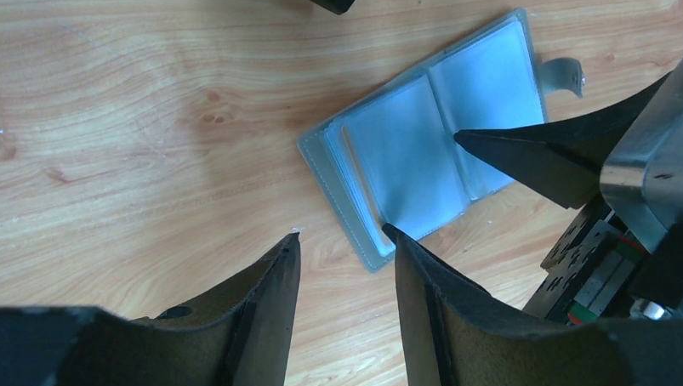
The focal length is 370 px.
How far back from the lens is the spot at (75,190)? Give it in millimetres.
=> Approximately 172 mm.
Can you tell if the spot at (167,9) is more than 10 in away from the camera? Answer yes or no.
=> no
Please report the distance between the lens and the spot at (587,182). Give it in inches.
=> The spot at (587,182) sits about 6.4 in away.
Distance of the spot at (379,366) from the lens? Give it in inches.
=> About 10.6 in.
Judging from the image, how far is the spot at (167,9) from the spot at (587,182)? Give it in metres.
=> Best guess: 0.204 m.
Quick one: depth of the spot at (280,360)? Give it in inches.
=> I'd say 4.1 in.
